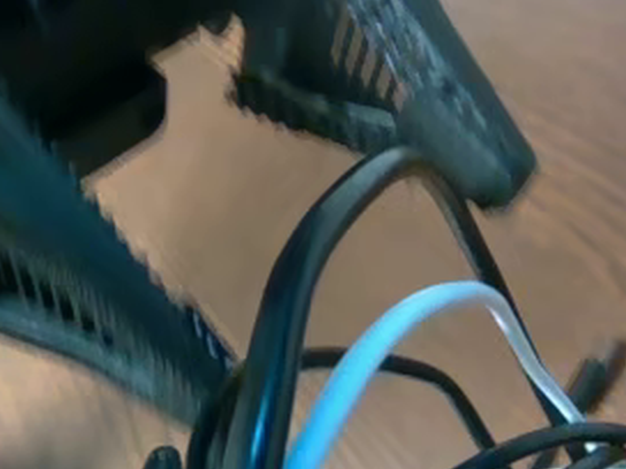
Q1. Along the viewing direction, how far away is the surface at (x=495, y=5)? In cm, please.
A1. Along the camera's viewing axis, the surface at (x=495, y=5) is 56.3 centimetres out.

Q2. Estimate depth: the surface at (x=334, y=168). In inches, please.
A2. Relative to the camera, the surface at (x=334, y=168) sits at a depth of 21.5 inches.

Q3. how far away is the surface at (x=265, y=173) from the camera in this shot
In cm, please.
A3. Looking through the camera, the surface at (x=265, y=173) is about 57.9 centimetres away.

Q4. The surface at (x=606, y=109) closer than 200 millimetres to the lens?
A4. Nope

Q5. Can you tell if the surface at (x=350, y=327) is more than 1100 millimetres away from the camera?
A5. Nope

